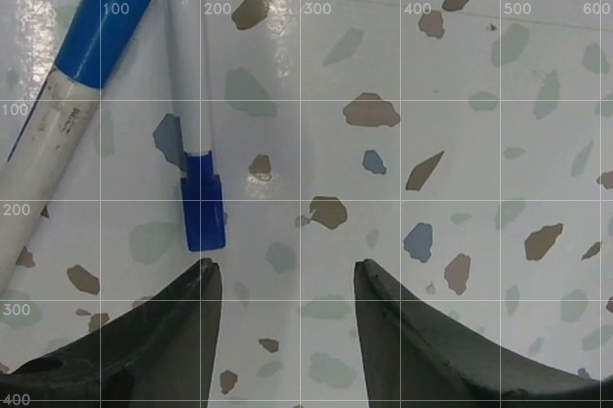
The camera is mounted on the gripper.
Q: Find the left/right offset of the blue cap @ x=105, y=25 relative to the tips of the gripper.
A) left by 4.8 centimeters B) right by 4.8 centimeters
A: A) left by 4.8 centimeters
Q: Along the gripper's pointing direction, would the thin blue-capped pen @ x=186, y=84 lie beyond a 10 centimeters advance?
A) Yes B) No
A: B) No
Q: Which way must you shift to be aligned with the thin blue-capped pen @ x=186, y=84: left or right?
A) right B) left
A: B) left
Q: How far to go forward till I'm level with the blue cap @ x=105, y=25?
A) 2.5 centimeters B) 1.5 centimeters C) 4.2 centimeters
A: C) 4.2 centimeters
